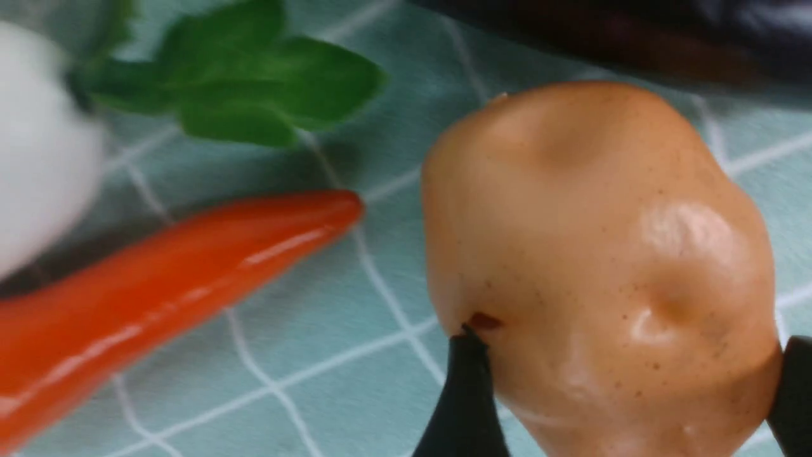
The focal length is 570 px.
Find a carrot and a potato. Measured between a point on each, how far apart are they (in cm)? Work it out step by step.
Carrot: pixel (158, 278), depth ≈ 14.3 cm
Potato: pixel (597, 241), depth ≈ 9.7 cm
Gap across the image ≈ 9.5 cm
Depth gap = 14.3 − 9.7 = 4.6 cm
Total distance = √(gap across the image² + depth gap²) = √(9.5² + 4.6²) = 10.6 cm
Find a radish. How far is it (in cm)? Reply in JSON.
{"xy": [37, 165], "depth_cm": 12.5}
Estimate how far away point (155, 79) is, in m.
0.137
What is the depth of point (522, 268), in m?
0.101
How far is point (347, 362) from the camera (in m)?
0.168
